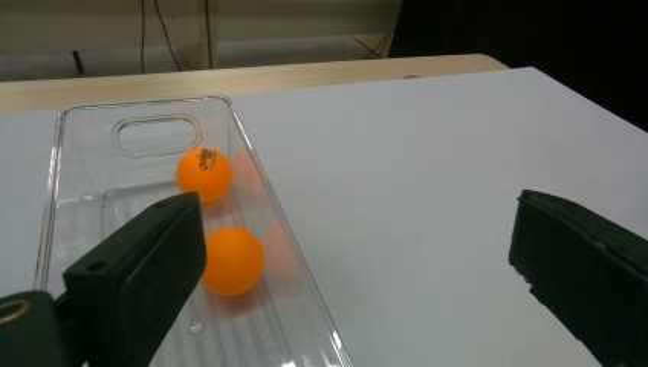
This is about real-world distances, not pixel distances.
line length pixel (93, 17) to pixel (362, 23): 115 cm
pixel (98, 260) range from camera: 6 cm
viewer distance to pixel (161, 268): 7 cm
